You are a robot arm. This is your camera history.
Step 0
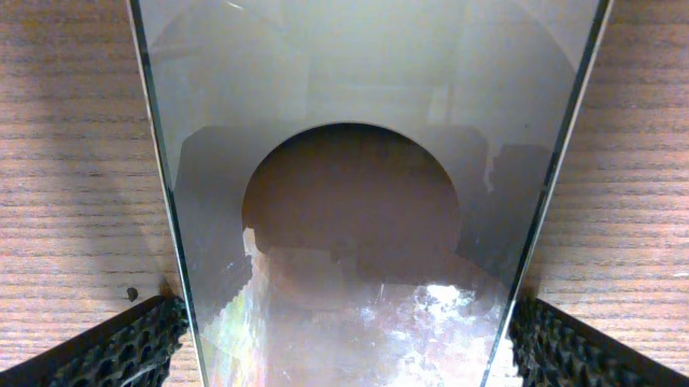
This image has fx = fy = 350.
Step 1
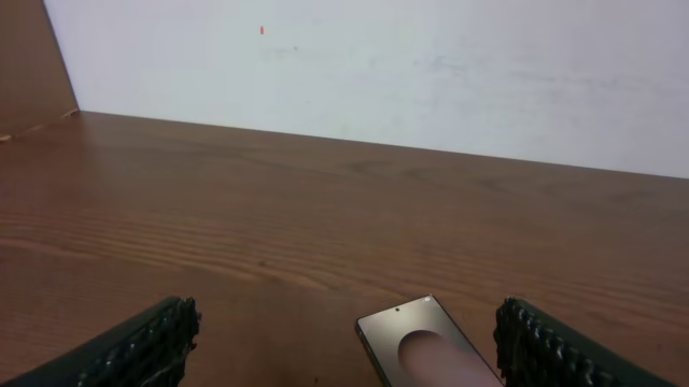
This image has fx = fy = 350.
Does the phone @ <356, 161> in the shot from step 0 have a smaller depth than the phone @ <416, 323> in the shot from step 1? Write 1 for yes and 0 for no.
1

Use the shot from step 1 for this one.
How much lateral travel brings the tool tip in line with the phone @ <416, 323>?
Right 5.6 centimeters.

